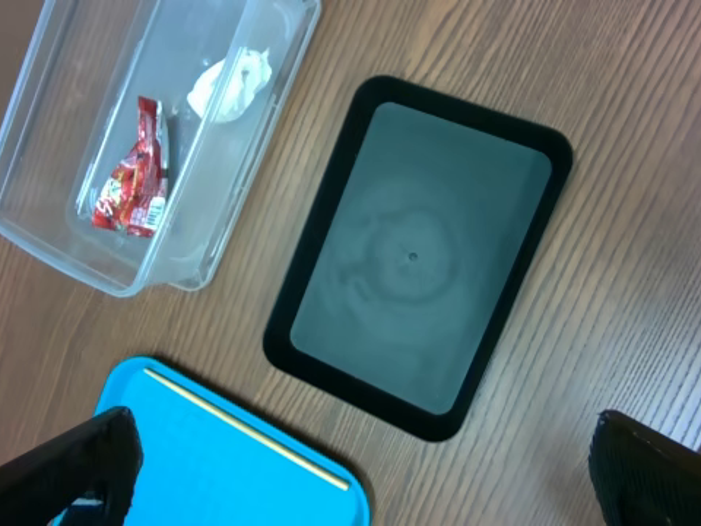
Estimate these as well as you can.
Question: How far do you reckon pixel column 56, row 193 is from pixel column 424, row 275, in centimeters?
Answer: Roughly 39.2 cm.

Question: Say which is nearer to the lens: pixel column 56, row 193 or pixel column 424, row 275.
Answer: Pixel column 424, row 275, by the look of it.

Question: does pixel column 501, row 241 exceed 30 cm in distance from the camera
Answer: Yes

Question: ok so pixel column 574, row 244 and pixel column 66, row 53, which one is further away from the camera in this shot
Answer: Farther: pixel column 66, row 53

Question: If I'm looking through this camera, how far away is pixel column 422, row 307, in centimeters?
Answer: About 42.7 cm.

